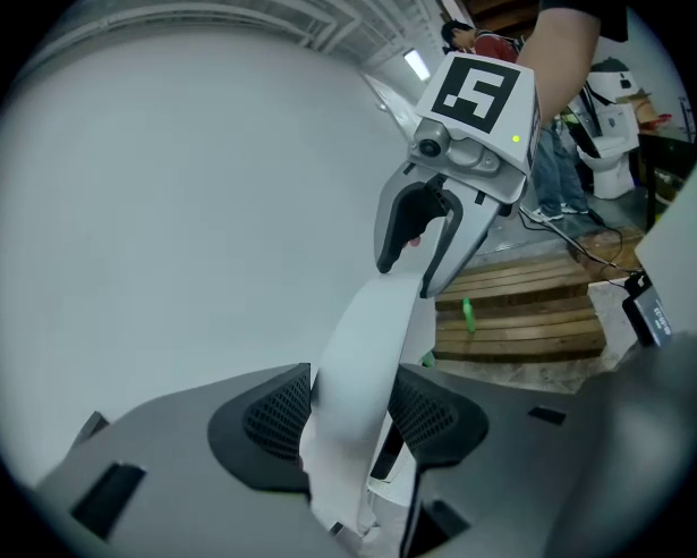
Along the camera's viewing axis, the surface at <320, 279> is 22.7 in out.
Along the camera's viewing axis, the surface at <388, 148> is 45.6 in out.
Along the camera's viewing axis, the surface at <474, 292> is 39.1 in out.
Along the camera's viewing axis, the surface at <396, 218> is 6.1 in out.
